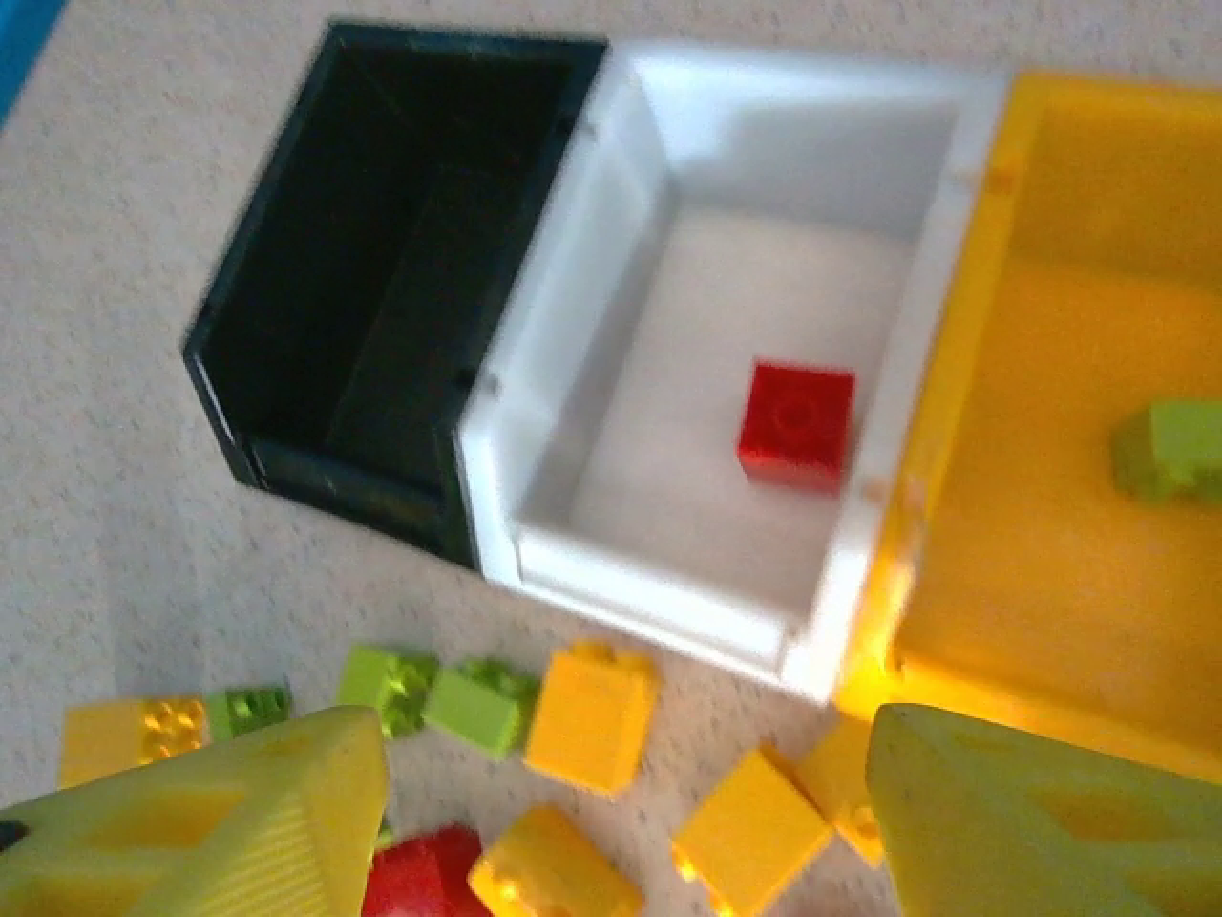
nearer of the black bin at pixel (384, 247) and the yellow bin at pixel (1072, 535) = The yellow bin
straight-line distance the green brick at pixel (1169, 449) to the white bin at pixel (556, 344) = 7.2 inches
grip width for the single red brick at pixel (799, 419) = 1.3 inches
